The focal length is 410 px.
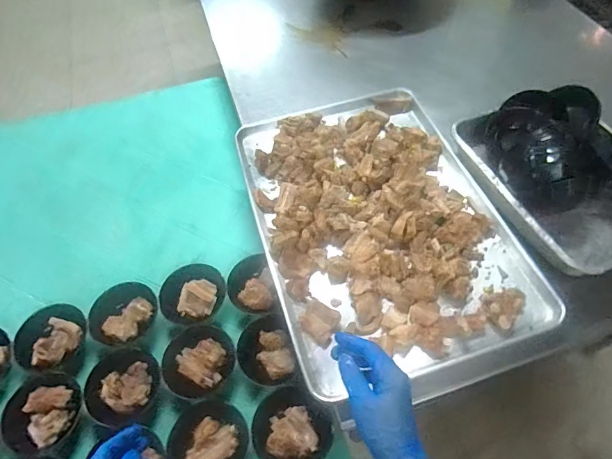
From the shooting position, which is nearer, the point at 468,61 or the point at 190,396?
the point at 190,396

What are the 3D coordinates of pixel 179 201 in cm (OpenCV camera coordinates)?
(-32.1, -7.2, 103.9)

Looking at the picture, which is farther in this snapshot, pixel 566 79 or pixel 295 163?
pixel 566 79

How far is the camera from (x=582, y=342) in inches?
54.35

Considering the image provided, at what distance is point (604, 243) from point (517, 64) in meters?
0.60

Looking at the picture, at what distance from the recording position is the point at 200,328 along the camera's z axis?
2.736ft

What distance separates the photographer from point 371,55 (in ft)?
3.80

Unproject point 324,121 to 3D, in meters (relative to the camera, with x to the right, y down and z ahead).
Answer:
(0.044, -0.261, 0.984)

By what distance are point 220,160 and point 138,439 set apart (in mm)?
754

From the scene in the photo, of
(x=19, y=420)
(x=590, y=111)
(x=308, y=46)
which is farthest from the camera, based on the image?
(x=308, y=46)

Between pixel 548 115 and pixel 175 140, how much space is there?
0.92m

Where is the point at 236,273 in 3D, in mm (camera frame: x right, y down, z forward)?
(-151, 97, 894)

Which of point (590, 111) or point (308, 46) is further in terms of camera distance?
point (308, 46)

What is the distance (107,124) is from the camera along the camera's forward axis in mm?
1174

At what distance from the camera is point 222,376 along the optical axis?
778mm

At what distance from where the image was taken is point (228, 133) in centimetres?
116.0

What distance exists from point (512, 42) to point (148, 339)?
1.26 m

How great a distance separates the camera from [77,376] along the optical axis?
788 millimetres

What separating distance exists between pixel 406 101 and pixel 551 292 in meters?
0.54

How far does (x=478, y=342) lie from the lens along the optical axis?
706 millimetres

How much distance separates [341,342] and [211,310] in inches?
17.21

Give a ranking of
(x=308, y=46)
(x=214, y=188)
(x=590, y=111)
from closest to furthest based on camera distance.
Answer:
(x=590, y=111) < (x=214, y=188) < (x=308, y=46)

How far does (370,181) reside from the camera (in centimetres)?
86.1
